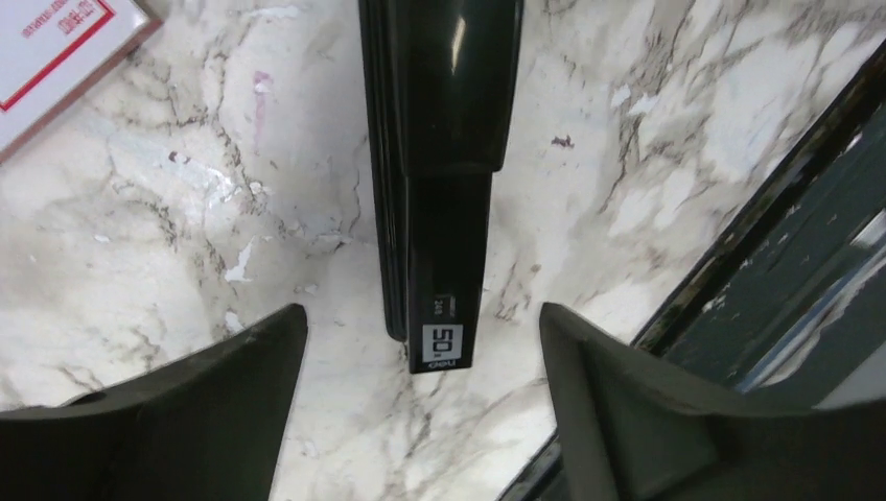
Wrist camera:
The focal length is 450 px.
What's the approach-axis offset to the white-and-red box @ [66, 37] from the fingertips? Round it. 4 cm
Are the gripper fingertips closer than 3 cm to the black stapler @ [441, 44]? no
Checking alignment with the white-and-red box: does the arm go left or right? left
